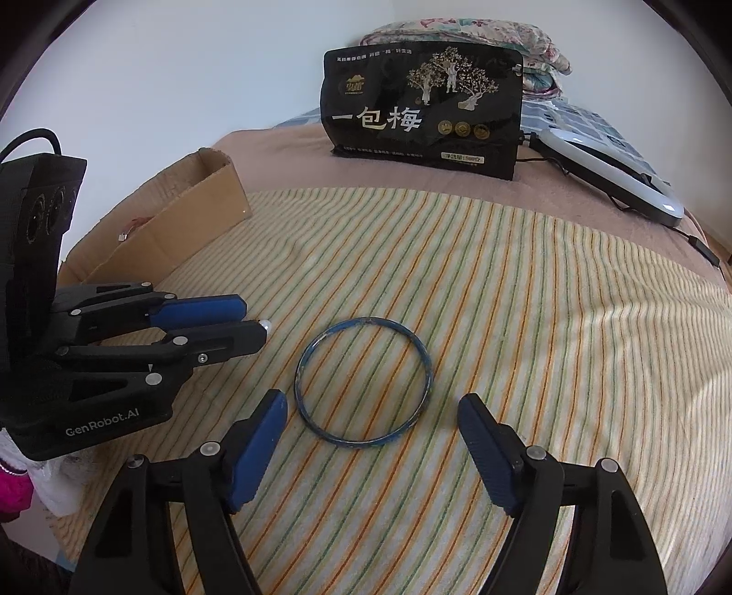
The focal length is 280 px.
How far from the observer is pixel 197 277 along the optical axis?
211 millimetres

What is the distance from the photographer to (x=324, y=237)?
21.2cm

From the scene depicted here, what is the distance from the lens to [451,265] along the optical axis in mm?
175

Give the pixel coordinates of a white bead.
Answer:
[265, 325]

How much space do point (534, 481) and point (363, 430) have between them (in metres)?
0.081

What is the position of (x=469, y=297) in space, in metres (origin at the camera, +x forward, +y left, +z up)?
(0.158, -0.060, 0.012)

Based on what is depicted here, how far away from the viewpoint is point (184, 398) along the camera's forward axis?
142 millimetres

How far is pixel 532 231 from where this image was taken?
18.5 cm

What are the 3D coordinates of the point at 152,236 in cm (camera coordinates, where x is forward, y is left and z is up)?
(18.8, 19.0, 7.2)

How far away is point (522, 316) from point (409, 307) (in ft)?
0.220

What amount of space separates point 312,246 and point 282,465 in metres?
0.154

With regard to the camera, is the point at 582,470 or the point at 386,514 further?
the point at 386,514

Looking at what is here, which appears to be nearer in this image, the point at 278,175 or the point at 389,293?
the point at 389,293

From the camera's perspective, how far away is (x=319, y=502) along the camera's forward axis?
0.343 feet

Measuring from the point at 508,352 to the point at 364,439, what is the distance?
84 mm

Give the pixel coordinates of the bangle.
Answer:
[363, 378]

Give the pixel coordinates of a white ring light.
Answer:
(613, 174)

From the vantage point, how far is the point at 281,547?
0.300ft

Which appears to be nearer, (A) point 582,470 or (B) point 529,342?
(A) point 582,470

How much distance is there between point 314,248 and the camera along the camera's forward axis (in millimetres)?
206
